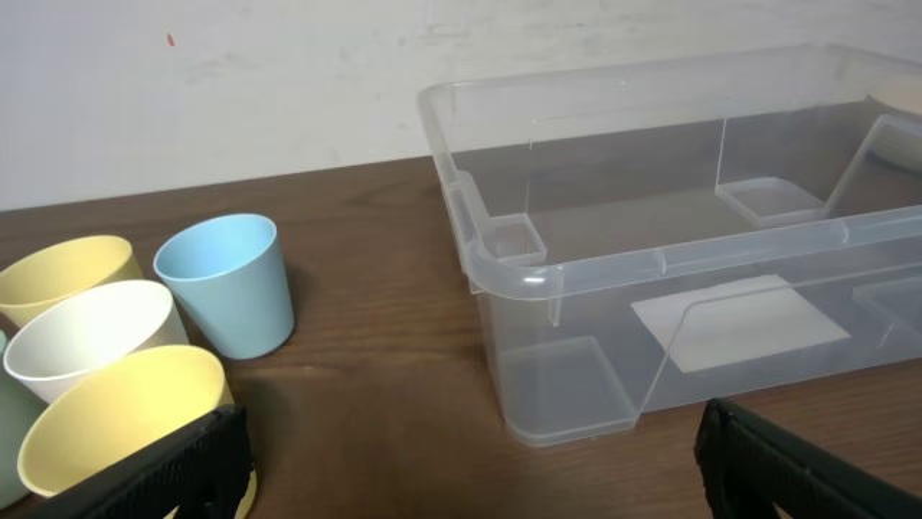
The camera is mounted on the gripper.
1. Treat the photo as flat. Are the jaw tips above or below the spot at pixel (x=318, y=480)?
above
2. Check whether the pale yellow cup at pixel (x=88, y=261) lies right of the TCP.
no
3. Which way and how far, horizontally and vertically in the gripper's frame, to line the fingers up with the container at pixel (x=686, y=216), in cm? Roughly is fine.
21 right; 9 down
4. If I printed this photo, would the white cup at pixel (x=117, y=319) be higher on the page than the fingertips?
yes
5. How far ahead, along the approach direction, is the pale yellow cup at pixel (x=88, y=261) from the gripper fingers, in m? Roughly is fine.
0.22
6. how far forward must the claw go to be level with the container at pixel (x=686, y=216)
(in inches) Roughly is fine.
14
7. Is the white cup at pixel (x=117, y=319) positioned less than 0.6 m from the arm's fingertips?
yes
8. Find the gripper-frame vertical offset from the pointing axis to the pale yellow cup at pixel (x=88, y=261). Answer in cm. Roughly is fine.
7 down
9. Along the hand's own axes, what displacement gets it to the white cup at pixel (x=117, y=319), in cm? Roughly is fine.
21 left; 8 down; 17 forward
